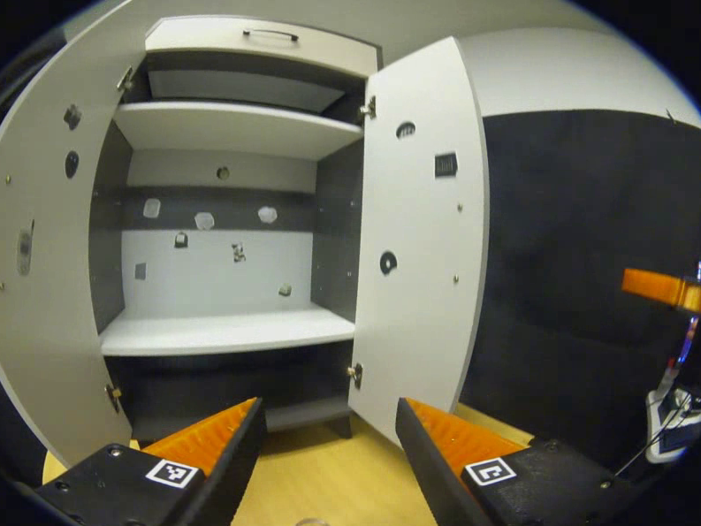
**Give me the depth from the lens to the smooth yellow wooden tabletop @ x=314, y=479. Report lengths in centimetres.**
Approximately 39.6 cm.

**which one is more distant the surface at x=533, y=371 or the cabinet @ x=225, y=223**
The surface at x=533, y=371.

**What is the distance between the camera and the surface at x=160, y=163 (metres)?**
Approximately 0.524 m.

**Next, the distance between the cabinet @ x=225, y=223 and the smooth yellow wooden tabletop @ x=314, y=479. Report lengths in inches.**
Approximately 26.6 in.

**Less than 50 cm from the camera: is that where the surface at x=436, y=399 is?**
Yes.

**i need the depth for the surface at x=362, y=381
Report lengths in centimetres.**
Approximately 47.7 cm.

